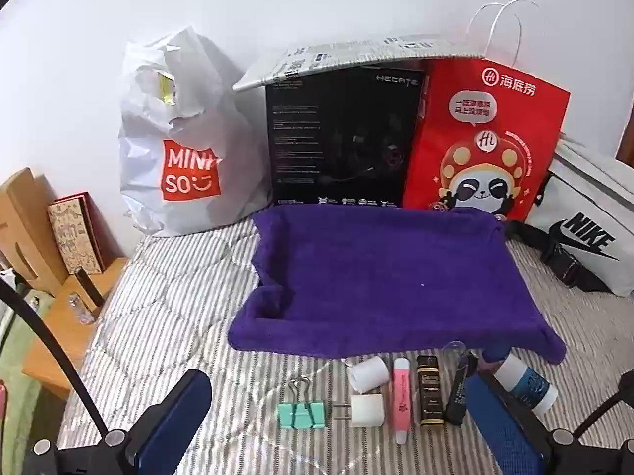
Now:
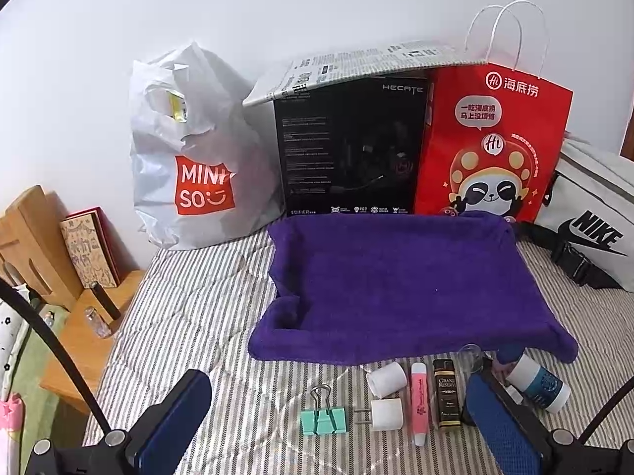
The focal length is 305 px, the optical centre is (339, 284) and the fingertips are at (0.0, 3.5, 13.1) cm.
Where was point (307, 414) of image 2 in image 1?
[285, 407]
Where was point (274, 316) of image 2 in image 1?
[256, 305]
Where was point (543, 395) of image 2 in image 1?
[529, 396]
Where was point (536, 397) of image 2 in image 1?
[522, 398]
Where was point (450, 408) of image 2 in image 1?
[433, 406]
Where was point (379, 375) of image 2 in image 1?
[360, 369]
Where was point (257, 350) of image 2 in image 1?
[236, 340]
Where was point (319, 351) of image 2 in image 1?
[301, 343]
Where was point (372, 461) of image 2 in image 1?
[351, 458]
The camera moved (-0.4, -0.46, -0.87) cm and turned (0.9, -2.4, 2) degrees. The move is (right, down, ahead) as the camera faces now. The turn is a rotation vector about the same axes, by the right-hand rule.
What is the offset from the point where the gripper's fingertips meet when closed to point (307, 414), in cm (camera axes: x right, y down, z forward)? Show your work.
Match in image 1: (285, 407)
Lens distortion: small
Corrected for the turn = (285, 407) rotated by (-0.9, 2.4, -2) degrees = (302, 413)
Parallax in x = 302 - 307 = -5 px, too small to triangulate
Estimated depth: about 26.7 cm
Right of the camera: about -2.9 cm
Down from the camera: about 12.2 cm
Offset = (right, down, depth) - fingertips = (-2.9, 12.2, 26.7) - (0.0, 3.5, 13.1) = (-2.9, 8.7, 13.6) cm
Between the fingers? no
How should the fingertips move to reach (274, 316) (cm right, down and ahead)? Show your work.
Match in image 1: (256, 305)
Lens distortion: small
Corrected for the turn = (256, 305) rotated by (-0.9, 2.4, -2) degrees = (270, 312)
Parallax in x = 270 - 274 = -4 px, too small to triangulate
Estimated depth: about 31.7 cm
Right of the camera = (x - centre x) * depth / focal length = (274 - 339) * 31.7 / 305 = -6.8 cm
Down from the camera = (y - centre y) * depth / focal length = (316 - 284) * 31.7 / 305 = 3.3 cm
Offset = (right, down, depth) - fingertips = (-6.8, 3.3, 31.7) - (0.0, 3.5, 13.1) = (-6.8, -0.2, 18.6) cm
Between the fingers? no
